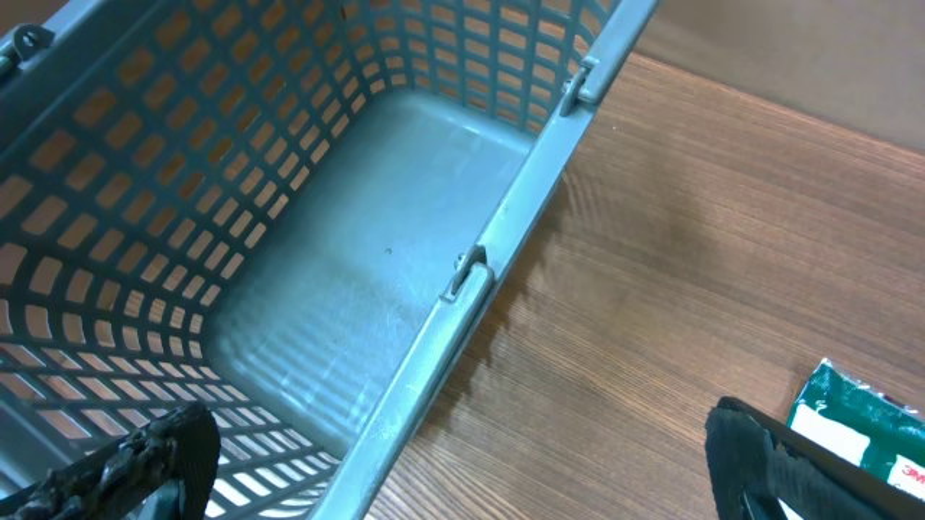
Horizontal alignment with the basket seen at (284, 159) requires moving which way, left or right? left
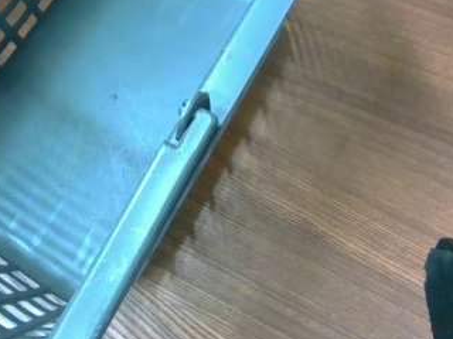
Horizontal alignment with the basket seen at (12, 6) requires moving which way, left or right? left
